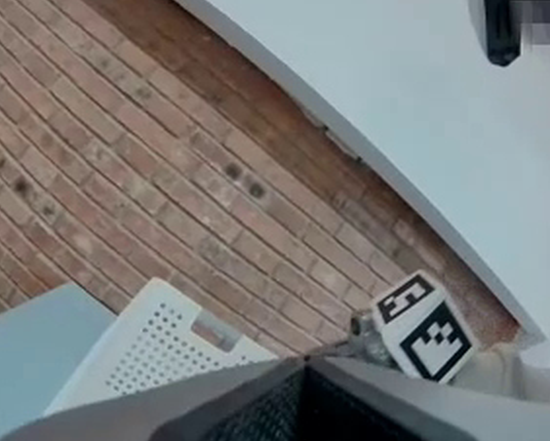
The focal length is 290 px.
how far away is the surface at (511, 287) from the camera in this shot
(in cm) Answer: About 69.3 cm.
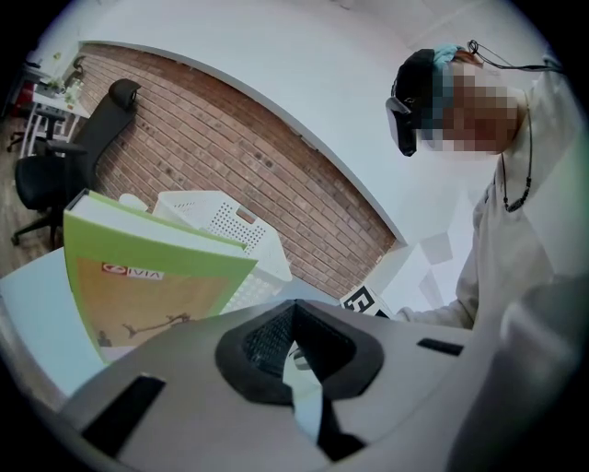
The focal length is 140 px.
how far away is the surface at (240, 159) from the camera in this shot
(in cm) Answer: About 66.2 cm.
